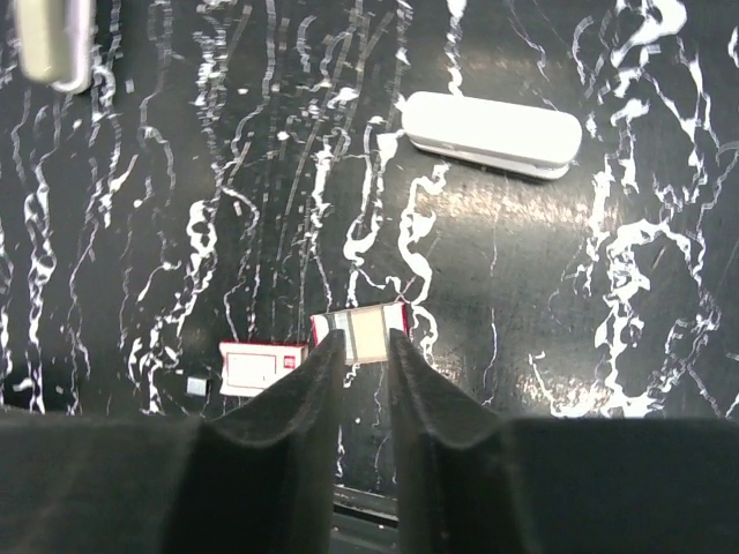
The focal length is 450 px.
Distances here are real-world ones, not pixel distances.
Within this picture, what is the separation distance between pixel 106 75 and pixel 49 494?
1.426 feet

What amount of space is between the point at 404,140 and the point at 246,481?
30.0cm

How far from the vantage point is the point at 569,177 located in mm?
294

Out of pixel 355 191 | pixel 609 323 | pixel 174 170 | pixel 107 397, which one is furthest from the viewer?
pixel 107 397

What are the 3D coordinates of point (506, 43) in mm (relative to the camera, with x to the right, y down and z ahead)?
(91, -159, 300)

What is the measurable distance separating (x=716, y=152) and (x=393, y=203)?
0.666 feet

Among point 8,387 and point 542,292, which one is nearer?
point 542,292

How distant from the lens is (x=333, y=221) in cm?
33.2

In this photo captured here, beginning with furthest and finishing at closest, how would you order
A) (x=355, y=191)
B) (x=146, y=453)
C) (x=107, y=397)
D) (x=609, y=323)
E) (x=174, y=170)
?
(x=107, y=397) > (x=174, y=170) > (x=355, y=191) > (x=609, y=323) > (x=146, y=453)

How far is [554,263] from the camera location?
0.979 ft

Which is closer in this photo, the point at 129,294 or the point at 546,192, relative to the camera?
the point at 546,192

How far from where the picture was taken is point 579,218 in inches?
11.57

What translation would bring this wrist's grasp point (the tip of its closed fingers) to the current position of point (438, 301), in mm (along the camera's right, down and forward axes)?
(49, -6, 168)

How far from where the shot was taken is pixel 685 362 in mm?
283

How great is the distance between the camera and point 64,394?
0.39 m

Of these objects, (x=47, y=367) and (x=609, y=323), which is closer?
(x=609, y=323)

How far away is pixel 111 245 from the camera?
0.38 meters

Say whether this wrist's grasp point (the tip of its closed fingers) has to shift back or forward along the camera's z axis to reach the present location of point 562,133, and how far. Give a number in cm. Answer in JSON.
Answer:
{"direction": "forward", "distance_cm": 9.8}

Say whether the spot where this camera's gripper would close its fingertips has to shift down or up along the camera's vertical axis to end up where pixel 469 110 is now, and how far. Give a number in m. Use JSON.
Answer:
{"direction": "up", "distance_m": 0.120}

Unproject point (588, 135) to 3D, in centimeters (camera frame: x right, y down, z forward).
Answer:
(14.1, -9.4, 29.1)

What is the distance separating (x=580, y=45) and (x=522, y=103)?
50mm

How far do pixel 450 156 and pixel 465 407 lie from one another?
252 mm

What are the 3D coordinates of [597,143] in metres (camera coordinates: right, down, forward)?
(0.147, -0.089, 0.290)

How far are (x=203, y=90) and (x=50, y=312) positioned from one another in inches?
9.29

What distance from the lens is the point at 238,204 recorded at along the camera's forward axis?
0.35 metres

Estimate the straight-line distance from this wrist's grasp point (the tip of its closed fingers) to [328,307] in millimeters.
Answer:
189

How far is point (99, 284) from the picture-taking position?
1.248 feet
